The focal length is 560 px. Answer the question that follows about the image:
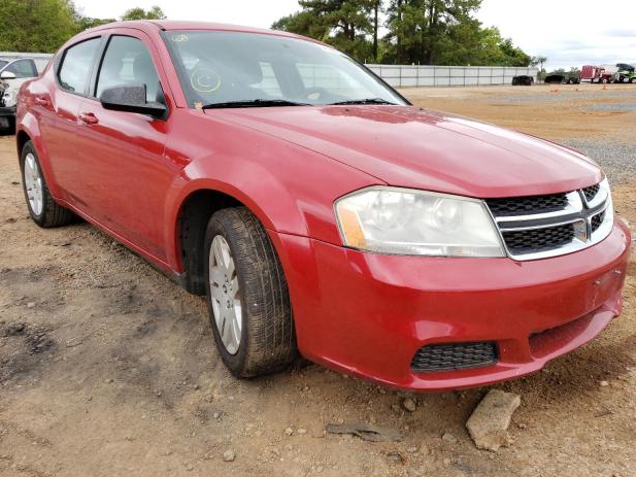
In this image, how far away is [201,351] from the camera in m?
2.68

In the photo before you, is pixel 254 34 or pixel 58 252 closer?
pixel 254 34

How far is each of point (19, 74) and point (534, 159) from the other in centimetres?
1291

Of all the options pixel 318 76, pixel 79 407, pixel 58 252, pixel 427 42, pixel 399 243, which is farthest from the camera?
pixel 427 42

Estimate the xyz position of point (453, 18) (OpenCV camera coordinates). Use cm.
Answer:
(1421, -2321, 5862)

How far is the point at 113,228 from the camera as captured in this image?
11.0ft

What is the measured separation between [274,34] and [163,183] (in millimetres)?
1353

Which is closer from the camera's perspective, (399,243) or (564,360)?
(399,243)

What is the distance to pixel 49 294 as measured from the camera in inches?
132

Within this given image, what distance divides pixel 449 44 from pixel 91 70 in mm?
58803

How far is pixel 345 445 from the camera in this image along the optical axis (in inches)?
79.8

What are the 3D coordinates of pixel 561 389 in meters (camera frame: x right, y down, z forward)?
(1.01, 0.63, 2.32)

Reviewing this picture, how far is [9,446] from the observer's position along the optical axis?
2.02 metres

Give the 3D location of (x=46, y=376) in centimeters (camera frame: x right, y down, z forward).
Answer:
(-120, 61, 247)

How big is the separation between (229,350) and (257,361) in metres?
0.24

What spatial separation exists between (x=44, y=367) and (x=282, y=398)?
113 cm

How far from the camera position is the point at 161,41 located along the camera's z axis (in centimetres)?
287

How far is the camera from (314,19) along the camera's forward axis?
172 feet

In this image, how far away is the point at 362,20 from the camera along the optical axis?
172 ft

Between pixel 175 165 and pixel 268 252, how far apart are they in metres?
0.70

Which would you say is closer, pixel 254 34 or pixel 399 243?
pixel 399 243

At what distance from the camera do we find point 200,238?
2.63 m

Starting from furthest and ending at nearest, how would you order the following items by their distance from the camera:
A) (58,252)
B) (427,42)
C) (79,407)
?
(427,42) → (58,252) → (79,407)
